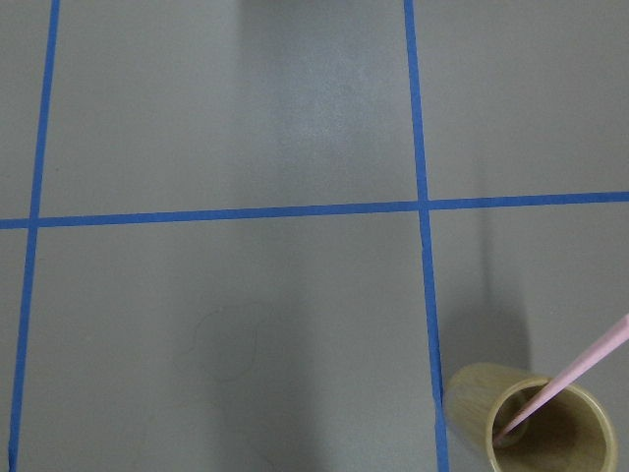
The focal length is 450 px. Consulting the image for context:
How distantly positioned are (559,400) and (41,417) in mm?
454

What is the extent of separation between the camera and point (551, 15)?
0.479 metres

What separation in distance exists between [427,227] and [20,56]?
1.595ft

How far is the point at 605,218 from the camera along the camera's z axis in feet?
1.436

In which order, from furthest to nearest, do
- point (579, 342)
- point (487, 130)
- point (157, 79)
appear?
1. point (157, 79)
2. point (487, 130)
3. point (579, 342)

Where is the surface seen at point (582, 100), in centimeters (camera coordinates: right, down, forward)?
(27.1, -13.6, 46.0)

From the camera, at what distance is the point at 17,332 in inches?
17.73

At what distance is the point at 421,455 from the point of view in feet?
1.340

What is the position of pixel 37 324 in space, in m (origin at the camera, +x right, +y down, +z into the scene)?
(-0.276, 0.090, 0.450)

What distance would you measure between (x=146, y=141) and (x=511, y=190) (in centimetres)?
37.7

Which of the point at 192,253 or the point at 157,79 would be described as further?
the point at 157,79

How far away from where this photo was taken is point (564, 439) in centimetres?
33.1

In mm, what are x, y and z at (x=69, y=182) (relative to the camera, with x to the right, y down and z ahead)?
(-259, -55, 477)

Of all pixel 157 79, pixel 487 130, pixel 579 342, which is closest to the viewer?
pixel 579 342

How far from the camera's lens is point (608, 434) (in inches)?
11.09

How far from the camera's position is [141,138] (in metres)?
0.481

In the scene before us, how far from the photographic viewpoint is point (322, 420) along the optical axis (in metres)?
0.419

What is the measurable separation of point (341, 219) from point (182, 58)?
0.250 meters

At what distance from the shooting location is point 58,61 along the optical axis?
504 millimetres

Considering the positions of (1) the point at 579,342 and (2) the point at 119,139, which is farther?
(2) the point at 119,139

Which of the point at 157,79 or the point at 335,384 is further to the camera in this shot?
the point at 157,79

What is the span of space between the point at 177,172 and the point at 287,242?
0.138m

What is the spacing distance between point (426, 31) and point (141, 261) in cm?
38.2
